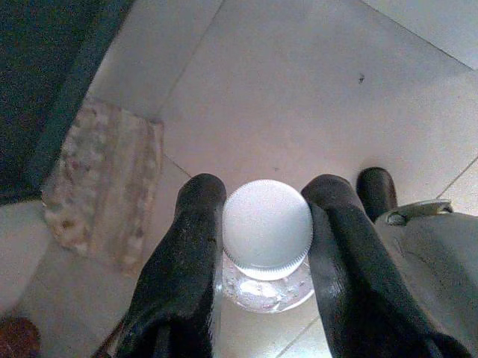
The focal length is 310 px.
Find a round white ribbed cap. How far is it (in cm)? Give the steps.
Position in the image: (267, 228)
Edge pixels: (267, 180), (267, 280)
Size in the image = 280 − 180 = 100 px
Actual size ≈ 3.0 cm
Depth = focal length × actual size ÷ size in the image = 310 × 3.0 ÷ 100 = 9.3 cm
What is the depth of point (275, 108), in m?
0.64
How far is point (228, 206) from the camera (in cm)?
9.0
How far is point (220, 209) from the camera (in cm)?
8.8
